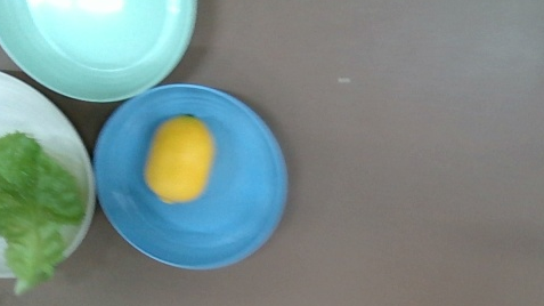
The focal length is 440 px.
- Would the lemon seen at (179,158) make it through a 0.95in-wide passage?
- Nope.
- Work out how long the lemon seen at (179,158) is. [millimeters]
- 86mm.
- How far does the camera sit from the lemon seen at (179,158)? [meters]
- 0.412m.
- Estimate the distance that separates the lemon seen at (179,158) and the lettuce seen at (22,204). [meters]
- 0.174m.
